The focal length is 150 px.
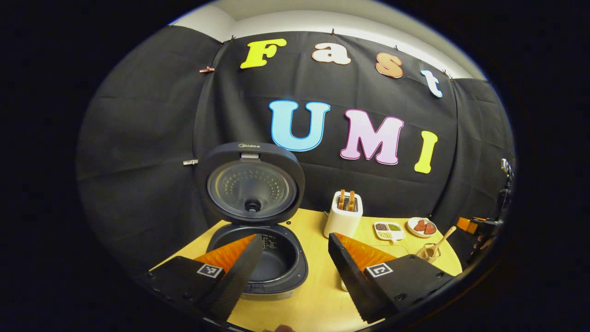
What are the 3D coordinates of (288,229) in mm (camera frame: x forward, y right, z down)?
(380, -22, 195)

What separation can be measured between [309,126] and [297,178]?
0.53 meters

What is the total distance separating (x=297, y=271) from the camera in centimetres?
23.3

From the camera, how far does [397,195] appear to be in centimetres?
75.4

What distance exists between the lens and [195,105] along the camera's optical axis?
712mm

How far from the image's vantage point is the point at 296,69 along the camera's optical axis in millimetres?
673

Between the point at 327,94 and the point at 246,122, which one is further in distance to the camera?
the point at 246,122

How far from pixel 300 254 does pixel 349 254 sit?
24.3cm

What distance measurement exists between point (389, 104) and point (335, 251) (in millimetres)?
894

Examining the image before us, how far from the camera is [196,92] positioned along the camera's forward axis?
676 millimetres

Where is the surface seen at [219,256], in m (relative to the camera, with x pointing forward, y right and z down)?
(0.090, -0.064, 0.083)

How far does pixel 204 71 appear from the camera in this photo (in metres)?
0.65

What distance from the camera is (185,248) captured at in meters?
0.34

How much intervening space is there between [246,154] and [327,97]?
2.157 ft

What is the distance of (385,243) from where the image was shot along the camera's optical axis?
0.47m

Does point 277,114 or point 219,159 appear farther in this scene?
point 277,114

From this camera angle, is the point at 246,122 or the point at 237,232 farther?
the point at 246,122

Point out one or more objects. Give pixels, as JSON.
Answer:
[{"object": "table", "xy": [313, 304]}]
